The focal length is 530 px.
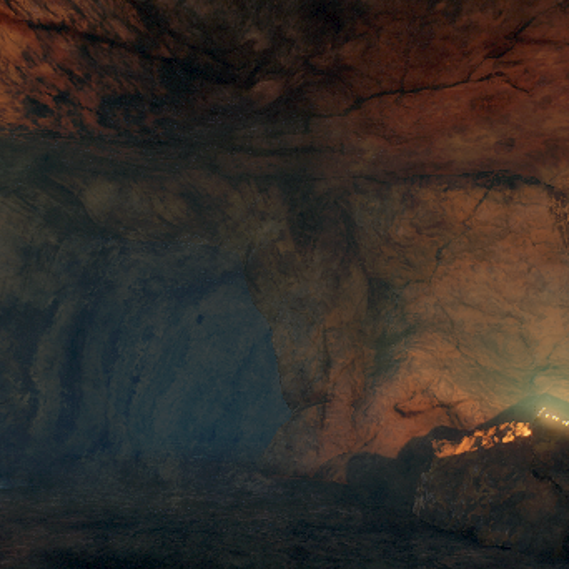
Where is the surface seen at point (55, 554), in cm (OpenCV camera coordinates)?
(-211, 257, 522)

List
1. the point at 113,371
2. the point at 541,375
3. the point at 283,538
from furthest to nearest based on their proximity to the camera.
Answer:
1. the point at 113,371
2. the point at 541,375
3. the point at 283,538

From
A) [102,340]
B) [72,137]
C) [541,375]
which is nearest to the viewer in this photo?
[72,137]

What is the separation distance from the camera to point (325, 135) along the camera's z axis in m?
7.76

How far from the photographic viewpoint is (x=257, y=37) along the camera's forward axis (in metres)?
4.93

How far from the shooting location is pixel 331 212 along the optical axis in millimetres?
9902

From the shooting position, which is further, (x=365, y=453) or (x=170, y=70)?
(x=365, y=453)

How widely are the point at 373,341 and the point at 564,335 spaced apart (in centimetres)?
363

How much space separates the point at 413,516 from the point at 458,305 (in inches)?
185

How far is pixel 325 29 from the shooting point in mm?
5070

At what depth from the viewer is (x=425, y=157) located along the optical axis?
8097 mm

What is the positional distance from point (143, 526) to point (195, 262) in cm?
915

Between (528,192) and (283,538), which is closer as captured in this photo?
(283,538)

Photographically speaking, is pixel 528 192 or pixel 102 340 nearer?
pixel 528 192

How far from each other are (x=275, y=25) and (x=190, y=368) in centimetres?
1525

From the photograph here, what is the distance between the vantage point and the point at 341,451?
915 cm

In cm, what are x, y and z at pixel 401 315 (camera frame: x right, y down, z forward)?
(232, 61, 1013)

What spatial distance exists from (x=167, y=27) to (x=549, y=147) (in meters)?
5.54

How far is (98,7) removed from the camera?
4.99 m

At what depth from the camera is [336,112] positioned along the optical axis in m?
6.82

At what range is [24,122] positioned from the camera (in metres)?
7.31

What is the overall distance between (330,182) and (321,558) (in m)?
6.27

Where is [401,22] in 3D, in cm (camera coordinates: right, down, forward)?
(109, -235, 493)
